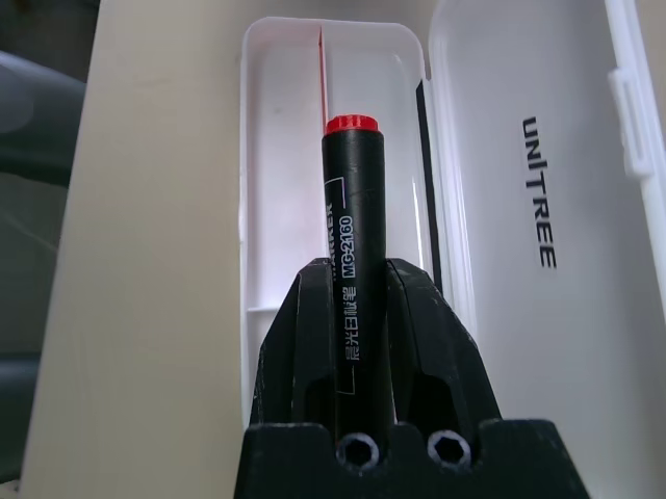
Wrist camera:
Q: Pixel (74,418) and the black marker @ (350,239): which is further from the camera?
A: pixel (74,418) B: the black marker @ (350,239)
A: A: pixel (74,418)
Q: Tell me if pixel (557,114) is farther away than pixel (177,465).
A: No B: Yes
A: A: No
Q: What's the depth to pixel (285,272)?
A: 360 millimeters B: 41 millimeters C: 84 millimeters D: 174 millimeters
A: D: 174 millimeters
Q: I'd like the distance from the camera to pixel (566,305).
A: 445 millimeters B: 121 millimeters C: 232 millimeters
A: B: 121 millimeters
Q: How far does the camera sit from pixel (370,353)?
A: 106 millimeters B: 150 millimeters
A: A: 106 millimeters
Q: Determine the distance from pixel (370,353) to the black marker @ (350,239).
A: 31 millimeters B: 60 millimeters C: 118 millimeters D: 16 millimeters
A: A: 31 millimeters
